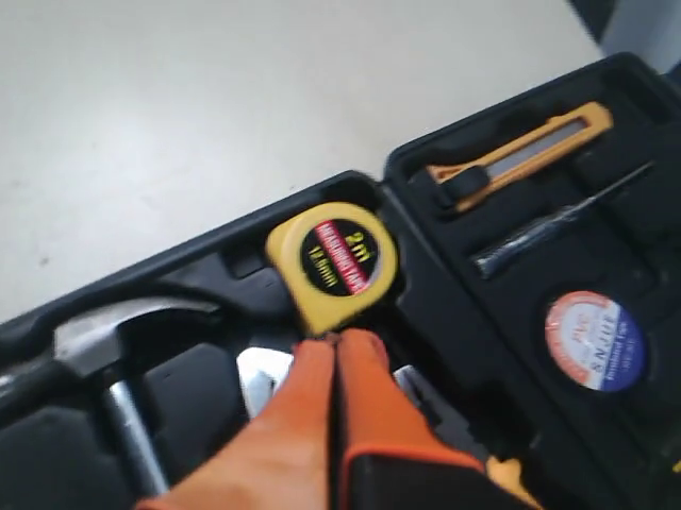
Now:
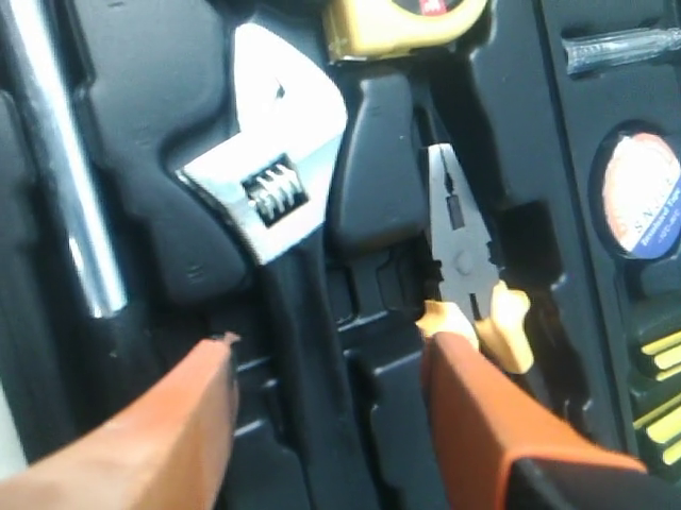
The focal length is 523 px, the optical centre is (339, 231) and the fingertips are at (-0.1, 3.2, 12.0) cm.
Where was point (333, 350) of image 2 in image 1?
out of view
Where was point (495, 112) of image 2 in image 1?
[428, 333]
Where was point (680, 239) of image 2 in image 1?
[647, 361]
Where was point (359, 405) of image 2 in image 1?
out of view
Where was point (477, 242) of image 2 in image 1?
[459, 430]
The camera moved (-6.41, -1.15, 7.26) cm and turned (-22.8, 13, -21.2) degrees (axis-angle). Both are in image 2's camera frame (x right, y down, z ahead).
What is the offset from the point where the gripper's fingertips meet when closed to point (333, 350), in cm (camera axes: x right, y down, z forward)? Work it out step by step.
Match in image 1: out of view, so can't triangulate
Depth by eye ≈ 14.5 cm
Right of the camera = (x - centre x) × depth / focal length = (333 - 339) × 14.5 / 523 = -0.2 cm
Down from the camera = (y - centre y) × depth / focal length = (350 - 231) × 14.5 / 523 = 3.3 cm
From the fingertips = (right, down, depth) - fingertips = (-0.2, 3.3, 14.5) - (-0.1, 3.2, 12.0) = (-0.1, 0.1, 2.5) cm
Between the fingers? no
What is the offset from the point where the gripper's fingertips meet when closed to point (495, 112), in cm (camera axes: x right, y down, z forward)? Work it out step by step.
Match in image 1: (428, 333)
Lens distortion: small
With the camera's turn undone = (428, 333) rotated by (22.8, -13, 21.2) degrees = (306, 129)
Disparity in x = 306 - 495 = -189 px
Pixels from centre = 306 - 339 = -33 px
Depth = (focal length × move right - pixels from centre × move ahead) / disparity = (523 × (-6.41) - (-33) × 7.26) / (-189) = (-3352.43 - (-239.58)) / (-189) = -3112.85 / (-189) = 16.5 cm
Right of the camera = (x - centre x) × depth / focal length = (495 - 339) × 16.5 / 523 = 4.9 cm
Down from the camera = (y - centre y) × depth / focal length = (112 - 231) × 16.5 / 523 = -3.8 cm
From the fingertips = (right, down, depth) - fingertips = (4.9, -3.8, 16.5) - (-0.1, 3.2, 12.0) = (5.0, -7.0, 4.5) cm
Between the fingers? no
